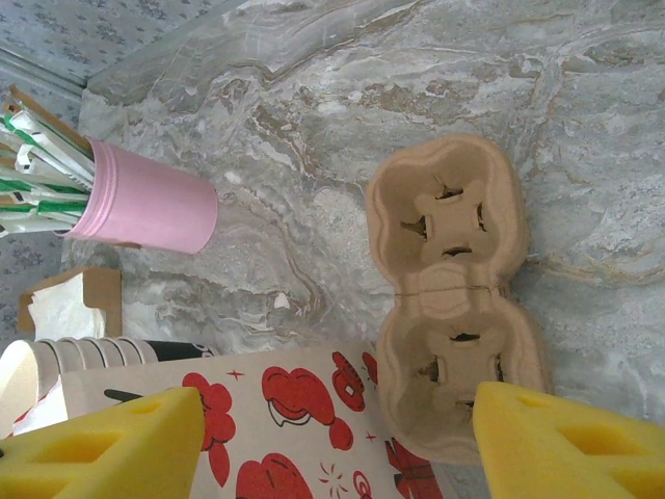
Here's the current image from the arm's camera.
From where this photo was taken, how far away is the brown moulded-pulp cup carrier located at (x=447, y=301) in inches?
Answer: 10.4 in.
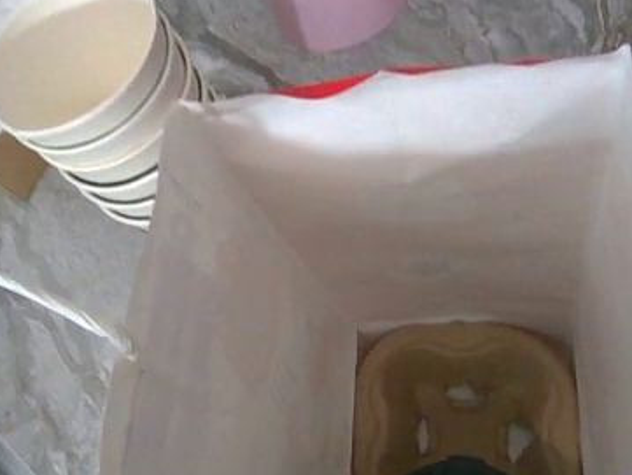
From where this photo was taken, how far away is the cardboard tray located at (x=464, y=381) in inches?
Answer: 14.8 in.
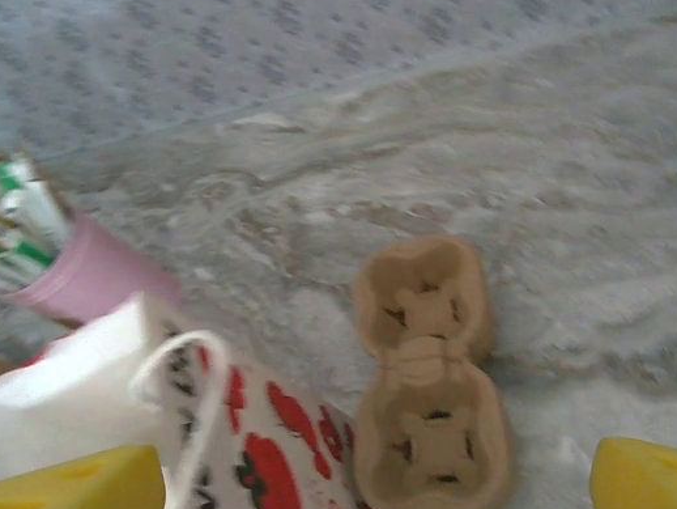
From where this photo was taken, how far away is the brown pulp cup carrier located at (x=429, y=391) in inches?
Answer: 14.5 in.
